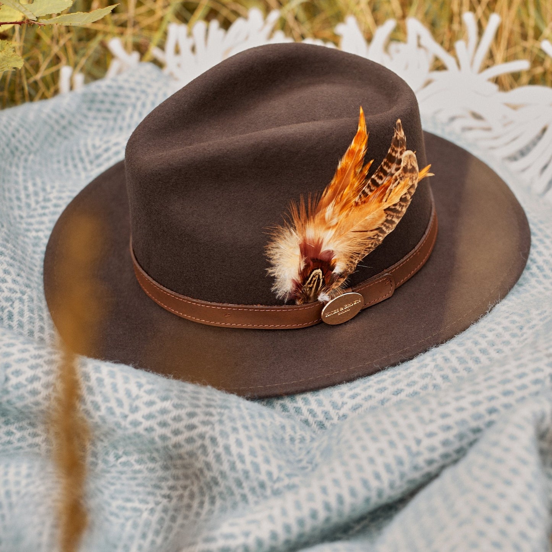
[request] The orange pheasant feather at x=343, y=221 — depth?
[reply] About 22.3 inches.
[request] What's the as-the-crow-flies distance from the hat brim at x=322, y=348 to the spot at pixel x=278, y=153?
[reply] About 5.7 inches.
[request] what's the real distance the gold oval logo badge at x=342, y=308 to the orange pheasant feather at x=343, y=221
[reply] About 2.6 inches.
